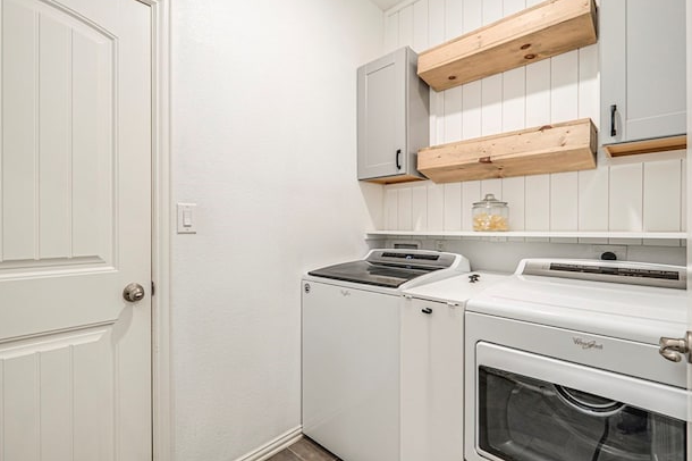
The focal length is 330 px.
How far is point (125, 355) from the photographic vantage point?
1292 millimetres

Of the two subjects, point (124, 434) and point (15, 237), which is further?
point (124, 434)

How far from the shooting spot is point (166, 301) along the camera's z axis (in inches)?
53.7

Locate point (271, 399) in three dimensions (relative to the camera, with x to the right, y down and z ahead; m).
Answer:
(-0.40, 0.90, 1.74)

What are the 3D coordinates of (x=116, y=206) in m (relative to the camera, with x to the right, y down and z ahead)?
(-0.90, -0.09, 1.27)

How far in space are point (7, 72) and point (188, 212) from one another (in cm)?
71

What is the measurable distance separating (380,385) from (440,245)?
102 cm

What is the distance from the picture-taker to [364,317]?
62.1 inches

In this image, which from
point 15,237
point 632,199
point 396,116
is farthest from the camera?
point 396,116

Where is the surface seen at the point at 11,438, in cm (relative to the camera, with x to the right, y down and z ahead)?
(-110, 69, 107)

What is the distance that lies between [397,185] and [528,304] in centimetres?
144

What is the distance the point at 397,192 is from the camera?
243 cm

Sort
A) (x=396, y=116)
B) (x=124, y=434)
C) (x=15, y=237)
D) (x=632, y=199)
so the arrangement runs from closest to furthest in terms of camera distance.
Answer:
(x=15, y=237)
(x=124, y=434)
(x=632, y=199)
(x=396, y=116)

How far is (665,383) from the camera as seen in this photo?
852mm

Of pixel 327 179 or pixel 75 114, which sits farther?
pixel 327 179

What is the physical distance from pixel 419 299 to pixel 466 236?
0.82 meters

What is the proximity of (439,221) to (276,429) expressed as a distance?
157 cm

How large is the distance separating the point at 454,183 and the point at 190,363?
5.89 feet

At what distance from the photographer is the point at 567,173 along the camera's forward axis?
173cm

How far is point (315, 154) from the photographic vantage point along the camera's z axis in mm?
1988

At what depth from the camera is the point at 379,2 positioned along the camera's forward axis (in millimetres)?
2389

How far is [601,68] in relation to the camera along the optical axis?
1.36 meters

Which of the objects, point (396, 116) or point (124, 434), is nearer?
point (124, 434)
